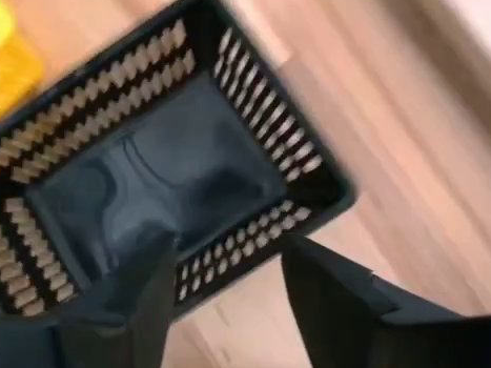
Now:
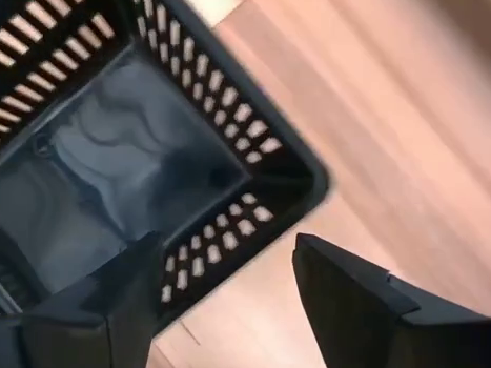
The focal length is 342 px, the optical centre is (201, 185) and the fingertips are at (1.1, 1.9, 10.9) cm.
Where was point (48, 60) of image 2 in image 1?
[145, 85]
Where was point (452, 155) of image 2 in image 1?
[447, 190]
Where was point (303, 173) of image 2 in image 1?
[334, 188]
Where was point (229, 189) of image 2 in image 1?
[268, 198]
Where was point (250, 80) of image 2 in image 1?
[305, 112]
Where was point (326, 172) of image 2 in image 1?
[353, 185]
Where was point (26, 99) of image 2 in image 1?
[119, 113]
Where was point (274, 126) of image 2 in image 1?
[321, 149]
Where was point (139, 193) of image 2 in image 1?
[192, 194]
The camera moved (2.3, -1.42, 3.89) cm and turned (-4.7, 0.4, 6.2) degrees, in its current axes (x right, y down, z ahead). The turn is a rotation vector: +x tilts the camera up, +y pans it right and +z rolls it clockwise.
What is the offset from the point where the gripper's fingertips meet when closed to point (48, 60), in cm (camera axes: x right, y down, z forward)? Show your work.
Match in image 1: (145, 85)
Lens distortion: small
Without the rotation = (145, 85) rotated by (4.7, -0.4, -6.2) degrees = (129, 61)
Shift in x = 129 - 48 = 81 px
Pixels from centre = 129 - 201 = -72 px
Depth = (focal length × move right - pixels from centre × move ahead) / shift = (342 × 2.3 - (-72) × 3.89) / 81 = (786.6 - (-280.08)) / 81 = 1066.68 / 81 = 13.2 cm
Right of the camera = (x - centre x) × depth / focal length = (48 - 201) × 13.2 / 342 = -5.9 cm
Down from the camera = (y - centre y) × depth / focal length = (60 - 185) × 13.2 / 342 = -4.8 cm
From the fingertips = (right, down, depth) - fingertips = (-5.9, -4.8, 13.2) - (1.1, 1.9, 10.9) = (-7.0, -6.7, 2.3) cm
Between the fingers? no
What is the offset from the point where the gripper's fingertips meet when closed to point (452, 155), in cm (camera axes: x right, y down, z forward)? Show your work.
Match in image 1: (447, 190)
Lens distortion: small
Without the rotation = (447, 190) rotated by (4.7, -0.4, -6.2) degrees = (442, 135)
Shift in y = 135 - 155 = -20 px
Pixels from centre = 135 - 185 = -50 px
Depth = (focal length × move down - pixels from centre × move ahead) / shift = (342 × (-1.42) - (-50) × 3.89) / (-20) = (-485.64 - (-194.5)) / (-20) = -291.14 / (-20) = 14.6 cm
Right of the camera ≈ 10.9 cm
Down from the camera ≈ -1.3 cm
From the fingertips = (right, down, depth) - fingertips = (10.9, -1.3, 14.6) - (1.1, 1.9, 10.9) = (9.8, -3.2, 3.7) cm
Between the fingers? no
